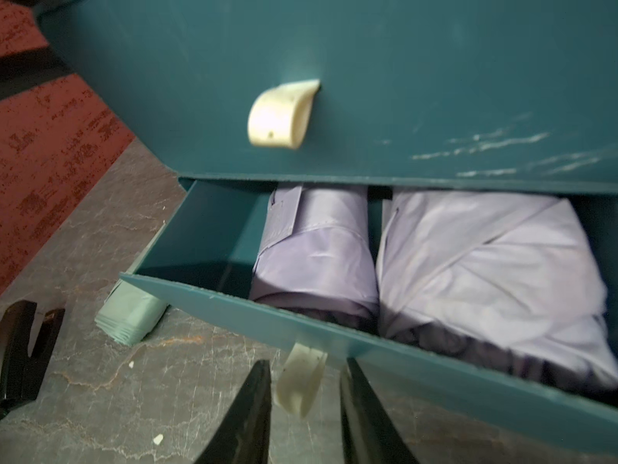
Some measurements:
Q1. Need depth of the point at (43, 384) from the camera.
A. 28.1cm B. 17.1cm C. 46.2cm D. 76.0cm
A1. A.

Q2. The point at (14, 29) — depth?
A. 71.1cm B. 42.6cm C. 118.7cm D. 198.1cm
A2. B.

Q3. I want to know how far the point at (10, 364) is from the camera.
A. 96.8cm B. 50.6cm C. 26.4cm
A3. C.

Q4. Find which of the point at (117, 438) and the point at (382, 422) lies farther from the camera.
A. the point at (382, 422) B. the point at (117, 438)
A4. B.

